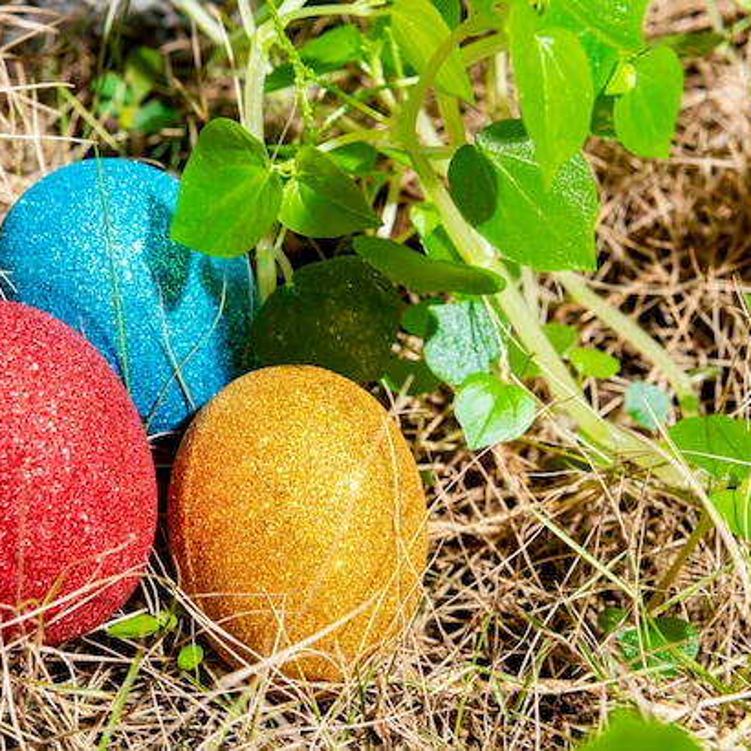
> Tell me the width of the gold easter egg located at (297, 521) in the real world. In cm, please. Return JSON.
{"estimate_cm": 4.3}
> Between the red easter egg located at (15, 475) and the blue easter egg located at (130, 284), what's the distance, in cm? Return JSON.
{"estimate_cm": 4.8}
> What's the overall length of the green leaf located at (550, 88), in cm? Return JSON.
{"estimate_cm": 2.4}
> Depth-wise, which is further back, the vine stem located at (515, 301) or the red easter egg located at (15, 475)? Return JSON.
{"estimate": "vine stem"}
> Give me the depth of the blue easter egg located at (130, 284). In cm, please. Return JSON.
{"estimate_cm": 32.4}
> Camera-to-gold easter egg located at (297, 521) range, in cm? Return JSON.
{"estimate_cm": 30.3}
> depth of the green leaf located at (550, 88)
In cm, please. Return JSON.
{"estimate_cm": 27.5}
